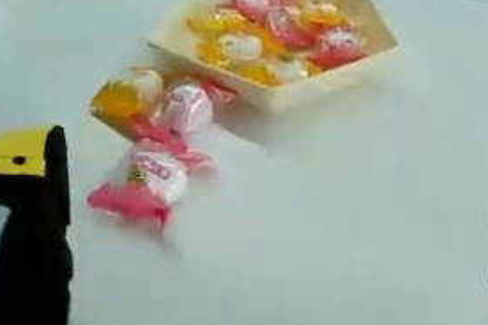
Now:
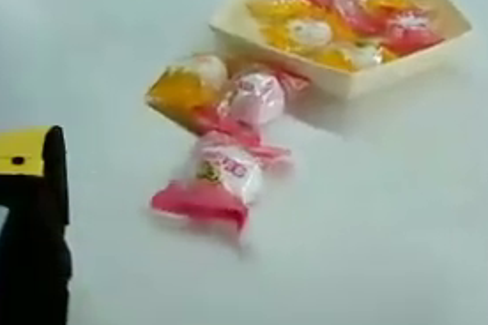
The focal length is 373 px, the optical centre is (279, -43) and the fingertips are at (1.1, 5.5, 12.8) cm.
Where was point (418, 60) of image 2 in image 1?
[342, 75]
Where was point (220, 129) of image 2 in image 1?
[152, 137]
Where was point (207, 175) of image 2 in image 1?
[135, 177]
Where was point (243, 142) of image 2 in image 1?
[172, 149]
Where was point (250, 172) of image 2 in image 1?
[174, 175]
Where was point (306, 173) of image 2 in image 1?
[230, 180]
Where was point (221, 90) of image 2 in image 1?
[154, 102]
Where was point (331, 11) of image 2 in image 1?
[264, 26]
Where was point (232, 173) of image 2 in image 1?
[157, 176]
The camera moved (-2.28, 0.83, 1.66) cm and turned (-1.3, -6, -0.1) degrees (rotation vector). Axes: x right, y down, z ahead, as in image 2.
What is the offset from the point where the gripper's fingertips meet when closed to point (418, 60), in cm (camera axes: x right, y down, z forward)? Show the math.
In image 1: (342, 75)
Lens distortion: too large to triangulate
Depth ≈ 22.5 cm
Right of the camera ≈ 9.0 cm
Down from the camera ≈ 6.8 cm
From the fingertips = (right, down, depth) - fingertips = (9.0, 6.8, 22.5) - (1.1, 5.5, 12.8) = (7.9, 1.3, 9.7) cm
Between the fingers? no
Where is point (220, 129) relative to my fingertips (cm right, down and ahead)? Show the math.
In image 1: (152, 137)
Lens distortion: too large to triangulate
Depth ≈ 18.8 cm
Right of the camera ≈ -3.3 cm
Down from the camera ≈ 9.5 cm
From the fingertips = (right, down, depth) - fingertips = (-3.3, 9.5, 18.8) - (1.1, 5.5, 12.8) = (-4.4, 4.0, 6.0) cm
Between the fingers? no
